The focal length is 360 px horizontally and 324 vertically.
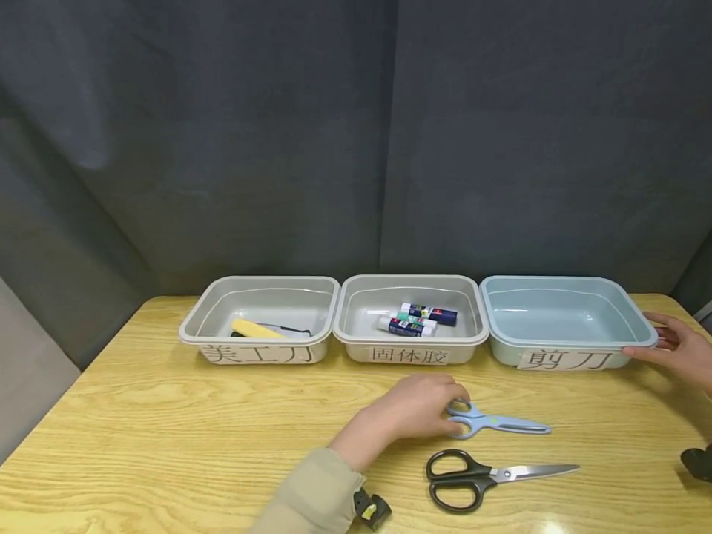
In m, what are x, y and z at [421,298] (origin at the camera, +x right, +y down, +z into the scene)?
(0.118, 0.063, 0.645)

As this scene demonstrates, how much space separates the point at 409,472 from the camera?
0.423m

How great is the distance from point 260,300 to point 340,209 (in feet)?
0.947

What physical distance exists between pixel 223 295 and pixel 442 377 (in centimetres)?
39.6

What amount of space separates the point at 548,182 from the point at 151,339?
70.3cm

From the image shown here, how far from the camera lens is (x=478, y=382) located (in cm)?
50.7

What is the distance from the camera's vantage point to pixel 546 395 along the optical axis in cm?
47.8

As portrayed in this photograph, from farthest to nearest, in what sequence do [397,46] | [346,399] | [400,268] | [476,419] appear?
[400,268] → [346,399] → [476,419] → [397,46]

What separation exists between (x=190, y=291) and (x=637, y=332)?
77.6 centimetres

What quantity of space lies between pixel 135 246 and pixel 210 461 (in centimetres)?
39.1

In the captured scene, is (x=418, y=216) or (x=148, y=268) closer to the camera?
(x=418, y=216)

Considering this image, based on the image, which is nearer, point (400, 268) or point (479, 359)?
point (479, 359)

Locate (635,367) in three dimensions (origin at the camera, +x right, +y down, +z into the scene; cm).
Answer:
(41.4, 16.6, 50.5)

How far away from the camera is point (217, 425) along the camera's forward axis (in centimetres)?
50.7

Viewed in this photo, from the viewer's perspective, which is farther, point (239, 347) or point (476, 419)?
point (239, 347)

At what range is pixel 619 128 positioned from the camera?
0.428 m

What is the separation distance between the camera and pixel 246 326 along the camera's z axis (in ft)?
2.005

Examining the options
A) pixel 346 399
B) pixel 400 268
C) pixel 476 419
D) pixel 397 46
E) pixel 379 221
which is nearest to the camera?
pixel 397 46

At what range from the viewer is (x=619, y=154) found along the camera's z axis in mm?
452

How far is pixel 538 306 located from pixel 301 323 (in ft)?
1.308

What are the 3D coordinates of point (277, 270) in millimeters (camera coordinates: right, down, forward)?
(-138, 7, 662)

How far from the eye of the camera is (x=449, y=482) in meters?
0.399

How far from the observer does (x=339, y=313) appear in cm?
54.7
